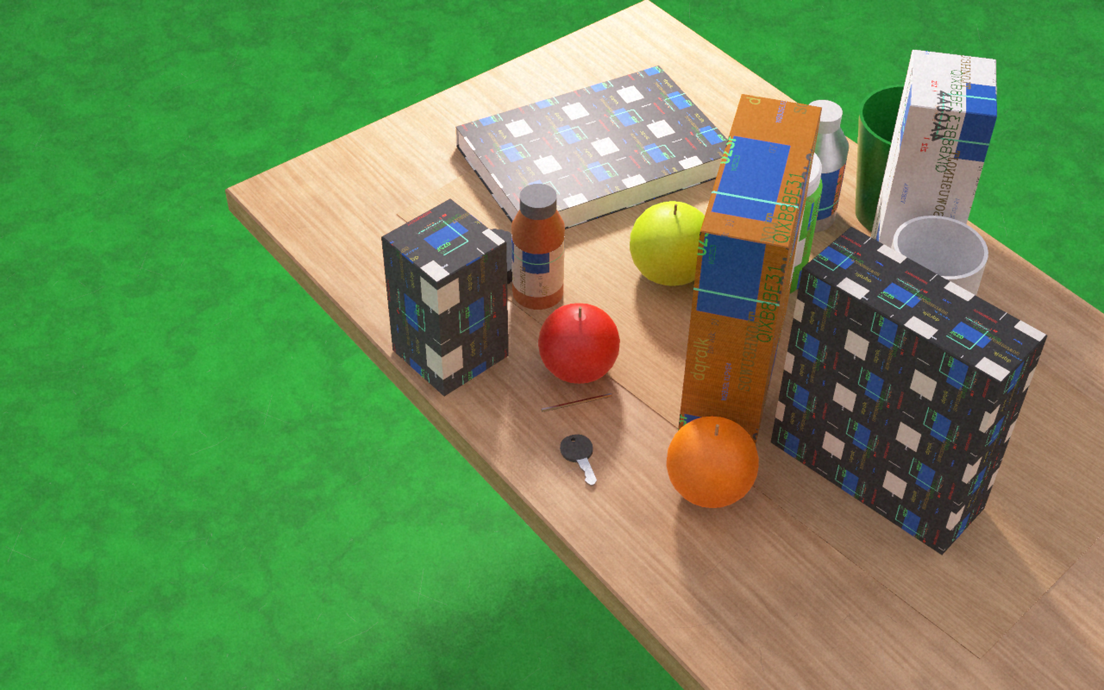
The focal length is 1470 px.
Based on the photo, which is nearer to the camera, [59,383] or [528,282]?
[528,282]

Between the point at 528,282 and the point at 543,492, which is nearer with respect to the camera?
the point at 543,492

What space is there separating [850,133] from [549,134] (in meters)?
1.189

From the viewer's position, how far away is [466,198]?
1.343 m

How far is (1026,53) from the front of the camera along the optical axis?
259.8 cm

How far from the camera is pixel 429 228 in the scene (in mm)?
1126

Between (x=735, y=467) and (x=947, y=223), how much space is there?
0.280 meters

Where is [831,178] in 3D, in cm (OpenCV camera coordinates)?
(24.1, -14.4, 127.1)

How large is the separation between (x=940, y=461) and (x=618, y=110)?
0.524 metres

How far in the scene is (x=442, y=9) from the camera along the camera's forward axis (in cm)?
267.4

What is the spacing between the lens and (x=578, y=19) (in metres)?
2.657

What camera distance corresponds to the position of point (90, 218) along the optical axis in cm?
227.5

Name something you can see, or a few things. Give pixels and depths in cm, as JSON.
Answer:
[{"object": "box", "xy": [447, 295], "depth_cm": 110.3}, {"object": "bottle", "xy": [537, 248], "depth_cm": 119.5}]

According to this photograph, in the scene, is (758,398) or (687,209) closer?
(758,398)

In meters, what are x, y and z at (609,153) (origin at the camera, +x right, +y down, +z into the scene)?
(0.053, -0.176, 1.351)

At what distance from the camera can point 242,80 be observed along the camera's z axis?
2.522 m

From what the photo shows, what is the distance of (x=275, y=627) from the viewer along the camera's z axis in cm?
177.1

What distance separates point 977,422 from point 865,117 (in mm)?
398
